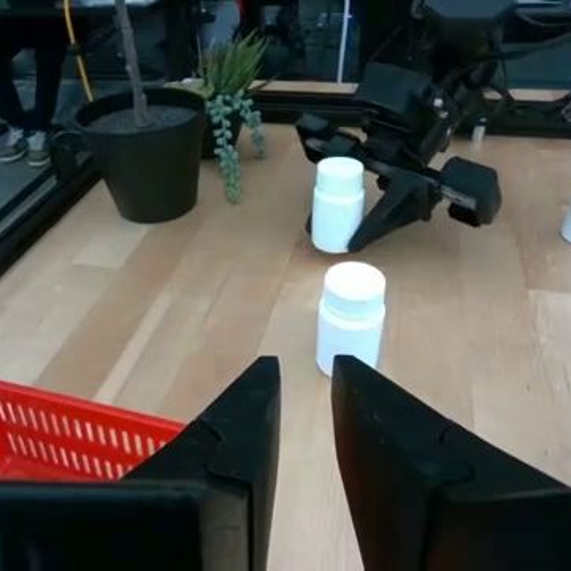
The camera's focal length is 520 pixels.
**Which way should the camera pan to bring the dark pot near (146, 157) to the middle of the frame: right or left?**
Left.

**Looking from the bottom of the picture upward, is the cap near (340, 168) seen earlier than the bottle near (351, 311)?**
No.

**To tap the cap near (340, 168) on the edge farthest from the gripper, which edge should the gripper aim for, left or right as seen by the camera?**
Right.

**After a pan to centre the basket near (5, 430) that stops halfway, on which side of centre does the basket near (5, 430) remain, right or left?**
Left.

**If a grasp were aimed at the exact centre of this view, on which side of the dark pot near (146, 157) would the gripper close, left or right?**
Right.

